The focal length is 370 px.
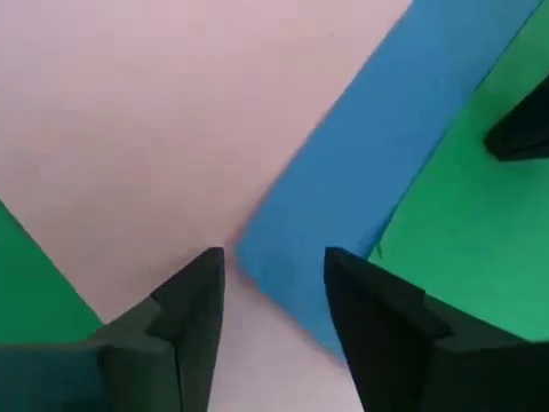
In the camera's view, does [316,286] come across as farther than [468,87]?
No

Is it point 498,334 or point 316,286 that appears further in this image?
point 316,286

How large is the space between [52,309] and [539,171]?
226 mm

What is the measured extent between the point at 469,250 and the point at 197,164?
0.130 meters

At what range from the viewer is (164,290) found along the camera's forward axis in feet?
0.241

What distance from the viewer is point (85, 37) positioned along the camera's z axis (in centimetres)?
9.4

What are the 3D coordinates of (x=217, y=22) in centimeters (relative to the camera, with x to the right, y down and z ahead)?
(-1.8, -5.8, 11.5)

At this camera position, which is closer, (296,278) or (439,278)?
(296,278)

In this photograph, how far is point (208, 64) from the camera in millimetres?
113

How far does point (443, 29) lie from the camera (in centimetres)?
17.0

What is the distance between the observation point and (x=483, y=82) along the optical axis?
0.181 meters

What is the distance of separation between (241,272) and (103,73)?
0.069 metres

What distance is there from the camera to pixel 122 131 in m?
0.098

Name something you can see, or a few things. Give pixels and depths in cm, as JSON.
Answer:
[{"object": "pink paper sheet", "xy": [128, 127], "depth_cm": 9.9}, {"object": "thin blue paper sheet", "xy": [379, 182], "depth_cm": 14.7}]

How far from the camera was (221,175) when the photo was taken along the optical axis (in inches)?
4.46

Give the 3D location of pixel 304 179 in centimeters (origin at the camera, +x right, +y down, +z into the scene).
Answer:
(1.0, -0.9, 13.0)

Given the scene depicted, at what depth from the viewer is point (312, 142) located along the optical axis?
0.434 feet
